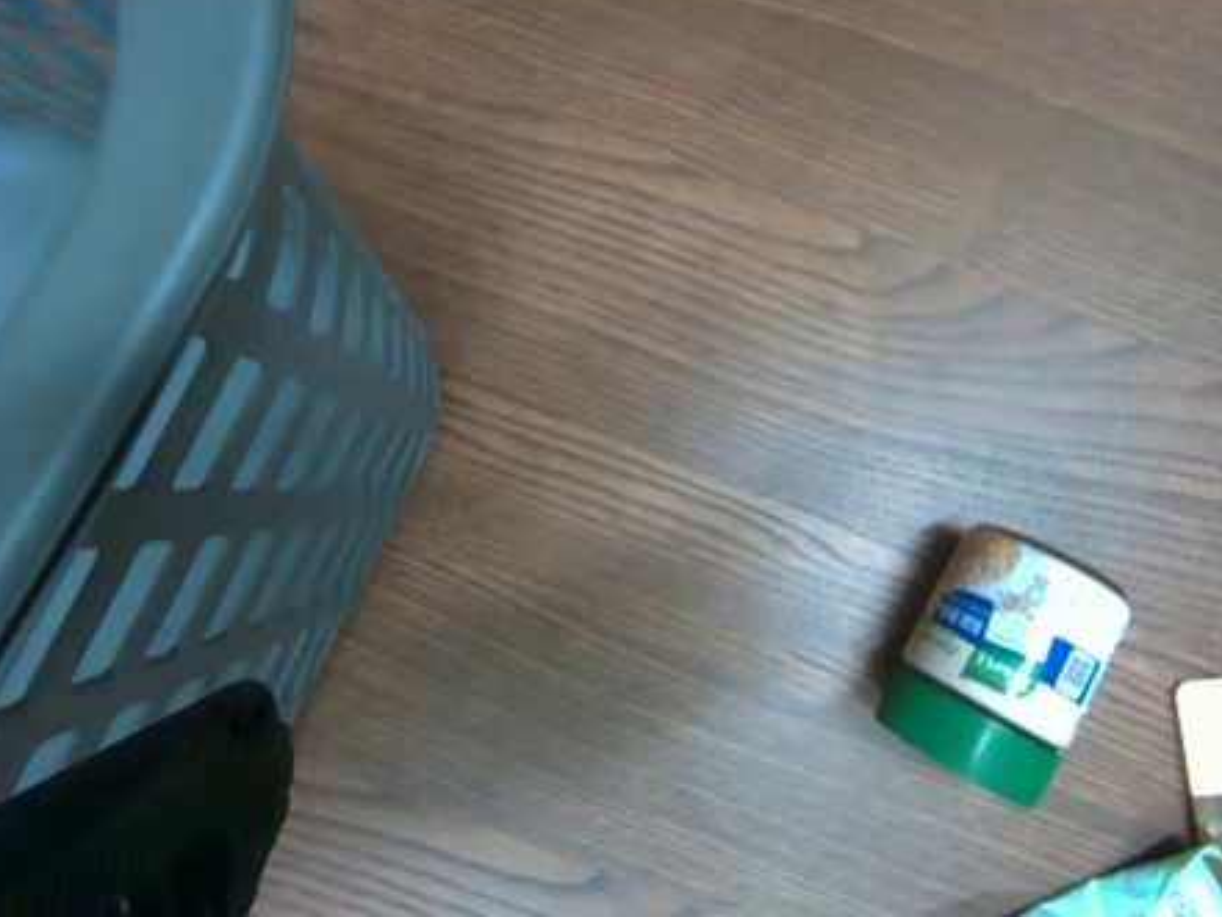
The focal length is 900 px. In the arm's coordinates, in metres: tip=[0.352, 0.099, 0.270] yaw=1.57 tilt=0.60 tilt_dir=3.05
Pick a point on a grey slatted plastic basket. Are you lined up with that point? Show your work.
Grey slatted plastic basket: at (142, 367)
Going straight down, the gripper lands at: (694, 594)
Gap right in the picture ≈ -0.067 m
Gap up in the picture ≈ 0.040 m
Picture right, in the arm's axes = (cos(yaw), sin(yaw)) = (cos(1.57), sin(1.57)) = (0.001, 1.000)
Picture up, in the arm's axes = (-sin(yaw), cos(yaw)) = (-1.000, 0.001)
Move = gap right * picture right + gap up * picture up = -0.067 * (0.001, 1.000) + 0.040 * (-1.000, 0.001) = (-0.040, -0.067) m
New position = tip + move = (0.352, 0.099) + (-0.040, -0.067) = (0.312, 0.032) m
Distance to move = sqrt((-0.040)^2 + (-0.067)^2) = 0.078 m
Lined up (within 0.02 m)? 0.078 >= 0.02, so no
